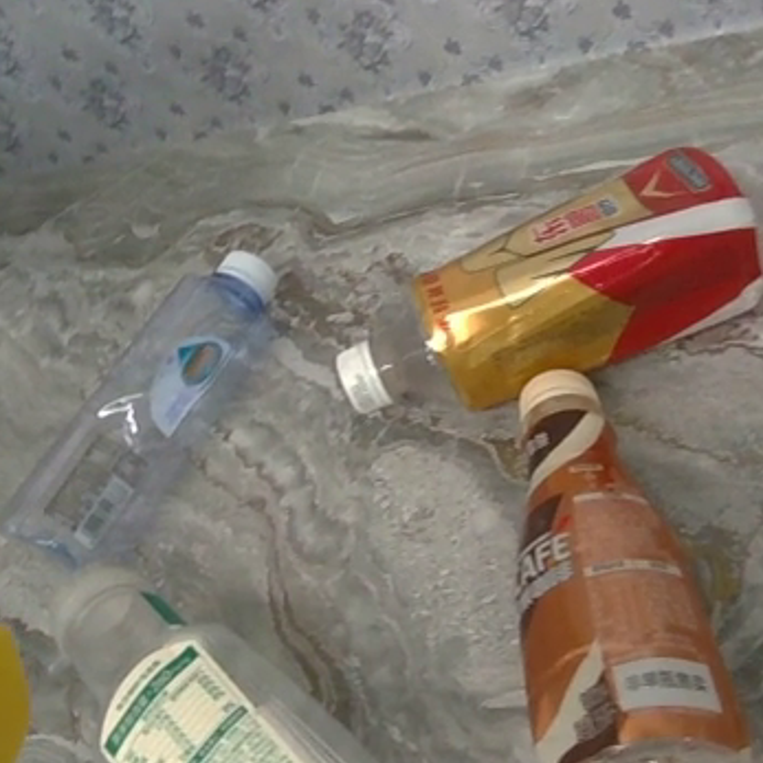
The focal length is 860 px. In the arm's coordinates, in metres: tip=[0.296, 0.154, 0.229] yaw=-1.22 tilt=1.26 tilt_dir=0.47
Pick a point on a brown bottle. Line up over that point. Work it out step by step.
Brown bottle: at (621, 621)
Spot straight below the gripper: below the picture
Error right in the picture ≈ 0.000 m
Error up in the picture ≈ 0.076 m
Picture right, in the arm's axes = (cos(yaw), sin(yaw)) = (cos(-1.22), sin(-1.22)) = (0.344, -0.939)
Picture up, in the arm's axes = (-sin(yaw), cos(yaw)) = (0.939, 0.344)
Move = error right · picture right + error up · picture up = 0.000 · (0.344, -0.939) + 0.076 · (0.939, 0.344) = (0.071, 0.026) m
New position = tip + move = (0.296, 0.154) + (0.071, 0.026) = (0.367, 0.180) m
Length of the move = √(0.071² + 0.026²) = 0.076 m
Lined up before moving (within 0.02 m)? 0.076 ≥ 0.02, so no
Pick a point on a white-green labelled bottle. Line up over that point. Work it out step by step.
White-green labelled bottle: at (225, 753)
Spot straight below the gripper: below the picture
Error right in the picture ≈ -0.121 m
Error up in the picture ≈ 0.053 m
Picture right, in the arm's axes = (cos(yaw), sin(yaw)) = (cos(-1.22), sin(-1.22)) = (0.344, -0.939)
Picture up, in the arm's axes = (-sin(yaw), cos(yaw)) = (0.939, 0.344)
Move = error right · picture right + error up · picture up = -0.121 · (0.344, -0.939) + 0.053 · (0.939, 0.344) = (0.008, 0.132) m
New position = tip + move = (0.296, 0.154) + (0.008, 0.132) = (0.304, 0.286) m
Length of the move = √(0.008² + 0.132²) = 0.132 m
Lined up before moving (within 0.02 m)? 0.132 ≥ 0.02, so no
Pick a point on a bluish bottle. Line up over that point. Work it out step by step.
Bluish bottle: at (137, 423)
Spot straight below the gripper: below the picture
Error right in the picture ≈ -0.205 m
Error up in the picture ≈ 0.213 m
Picture right, in the arm's axes = (cos(yaw), sin(yaw)) = (cos(-1.22), sin(-1.22)) = (0.344, -0.939)
Picture up, in the arm's axes = (-sin(yaw), cos(yaw)) = (0.939, 0.344)
Move = error right · picture right + error up · picture up = -0.205 · (0.344, -0.939) + 0.213 · (0.939, 0.344) = (0.129, 0.266) m
New position = tip + move = (0.296, 0.154) + (0.129, 0.266) = (0.425, 0.420) m
Length of the move = √(0.129² + 0.266²) = 0.296 m
Lined up before moving (within 0.02 m)? 0.296 ≥ 0.02, so no
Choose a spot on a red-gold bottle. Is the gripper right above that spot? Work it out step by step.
Red-gold bottle: at (599, 275)
Spot straight below the gripper: below the picture
Error right in the picture ≈ 0.014 m
Error up in the picture ≈ 0.216 m
Picture right, in the arm's axes = (cos(yaw), sin(yaw)) = (cos(-1.22), sin(-1.22)) = (0.344, -0.939)
Picture up, in the arm's axes = (-sin(yaw), cos(yaw)) = (0.939, 0.344)
Move = error right · picture right + error up · picture up = 0.014 · (0.344, -0.939) + 0.216 · (0.939, 0.344) = (0.208, 0.061) m
New position = tip + move = (0.296, 0.154) + (0.208, 0.061) = (0.504, 0.215) m
Length of the move = √(0.208² + 0.061²) = 0.217 m
Lined up (within 0.02 m)? 0.217 ≥ 0.02, so no
